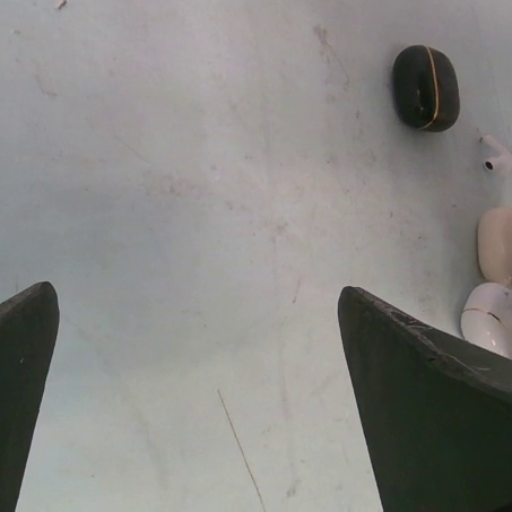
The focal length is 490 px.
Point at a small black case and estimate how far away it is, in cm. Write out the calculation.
Pixel: (423, 71)
Edges: (426, 45), (426, 130)
Size in pixels = 130 − 45 = 85 px
Physical size ≈ 5.2 cm
Distance from the camera = focal length × physical size ÷ size in pixels = 490 × 5.2 ÷ 85 = 30.0 cm
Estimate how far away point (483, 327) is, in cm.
29.1
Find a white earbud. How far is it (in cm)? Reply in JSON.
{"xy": [500, 162], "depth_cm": 33.1}
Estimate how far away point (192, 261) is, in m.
0.223
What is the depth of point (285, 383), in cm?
23.4
